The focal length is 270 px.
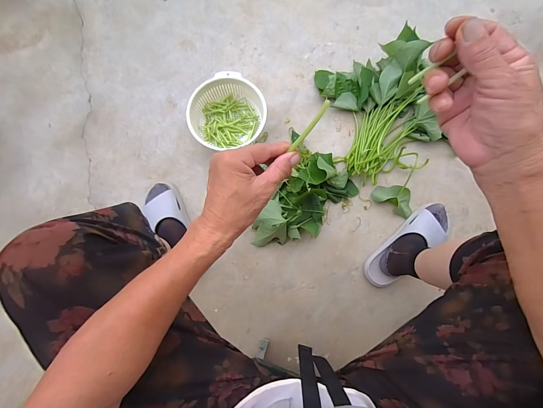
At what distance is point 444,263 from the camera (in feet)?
1.501

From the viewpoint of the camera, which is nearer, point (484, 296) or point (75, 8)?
point (484, 296)

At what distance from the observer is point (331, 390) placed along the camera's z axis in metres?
0.371

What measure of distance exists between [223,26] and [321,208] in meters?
0.659

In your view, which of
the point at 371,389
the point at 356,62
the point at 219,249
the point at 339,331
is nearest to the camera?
the point at 219,249

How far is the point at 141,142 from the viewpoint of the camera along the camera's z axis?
79.3 cm

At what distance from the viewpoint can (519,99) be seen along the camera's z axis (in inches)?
8.26

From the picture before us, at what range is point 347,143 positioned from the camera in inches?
30.14

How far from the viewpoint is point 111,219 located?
41.5 cm

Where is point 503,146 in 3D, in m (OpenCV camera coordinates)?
(0.196, -0.048, 0.226)

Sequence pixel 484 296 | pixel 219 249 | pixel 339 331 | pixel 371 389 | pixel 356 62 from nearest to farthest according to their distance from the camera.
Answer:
1. pixel 219 249
2. pixel 484 296
3. pixel 371 389
4. pixel 339 331
5. pixel 356 62

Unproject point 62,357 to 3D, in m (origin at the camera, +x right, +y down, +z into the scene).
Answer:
(-0.195, 0.144, 0.250)

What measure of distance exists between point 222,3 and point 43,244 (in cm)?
91.5

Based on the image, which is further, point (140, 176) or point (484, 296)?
point (140, 176)

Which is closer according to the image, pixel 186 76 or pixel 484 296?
pixel 484 296

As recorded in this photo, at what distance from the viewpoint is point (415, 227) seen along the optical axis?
0.675 meters

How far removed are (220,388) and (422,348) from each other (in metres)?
0.280

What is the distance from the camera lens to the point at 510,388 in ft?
0.954

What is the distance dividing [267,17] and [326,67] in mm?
257

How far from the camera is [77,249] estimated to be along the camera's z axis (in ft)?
0.934

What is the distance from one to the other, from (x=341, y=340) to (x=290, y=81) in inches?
29.58

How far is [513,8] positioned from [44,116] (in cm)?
149.7

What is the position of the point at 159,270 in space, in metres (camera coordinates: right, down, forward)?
(-0.110, 0.065, 0.263)
